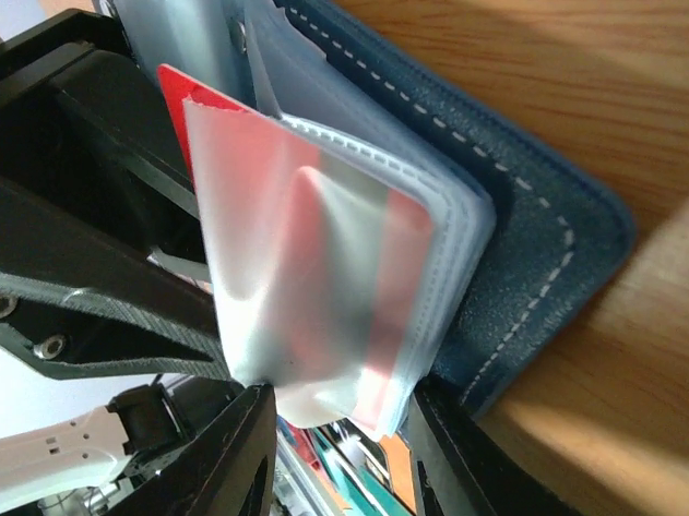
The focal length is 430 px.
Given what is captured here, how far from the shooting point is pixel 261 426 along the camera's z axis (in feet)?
0.266

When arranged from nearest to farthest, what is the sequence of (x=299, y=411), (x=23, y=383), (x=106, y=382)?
(x=299, y=411) → (x=23, y=383) → (x=106, y=382)

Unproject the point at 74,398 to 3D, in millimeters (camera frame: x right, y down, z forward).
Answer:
(-470, 245, 738)

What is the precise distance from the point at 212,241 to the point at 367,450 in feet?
0.412

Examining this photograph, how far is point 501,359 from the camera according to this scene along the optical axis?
6.7 cm

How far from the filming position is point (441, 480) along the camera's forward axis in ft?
0.234

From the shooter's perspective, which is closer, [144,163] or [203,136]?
[203,136]

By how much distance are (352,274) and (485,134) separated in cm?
3.1

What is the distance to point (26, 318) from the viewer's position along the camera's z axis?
10.4 cm

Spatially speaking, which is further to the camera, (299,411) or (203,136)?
(299,411)

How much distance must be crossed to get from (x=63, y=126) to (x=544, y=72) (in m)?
0.105

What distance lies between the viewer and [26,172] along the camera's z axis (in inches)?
3.87

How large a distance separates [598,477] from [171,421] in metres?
0.491

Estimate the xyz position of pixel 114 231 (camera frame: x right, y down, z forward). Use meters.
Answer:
(-0.069, -0.008, 0.127)

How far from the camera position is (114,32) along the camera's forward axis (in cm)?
12.2

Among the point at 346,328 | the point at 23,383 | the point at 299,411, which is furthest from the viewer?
the point at 23,383

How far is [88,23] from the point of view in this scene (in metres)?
0.119

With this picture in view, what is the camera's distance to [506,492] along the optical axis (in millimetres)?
53

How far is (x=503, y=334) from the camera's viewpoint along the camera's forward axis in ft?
0.207

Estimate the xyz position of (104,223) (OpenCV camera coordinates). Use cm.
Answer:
(-7.0, -1.0, 12.4)

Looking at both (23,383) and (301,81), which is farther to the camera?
(23,383)

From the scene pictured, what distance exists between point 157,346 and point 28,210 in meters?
0.041

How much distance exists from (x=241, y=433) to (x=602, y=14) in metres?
0.071
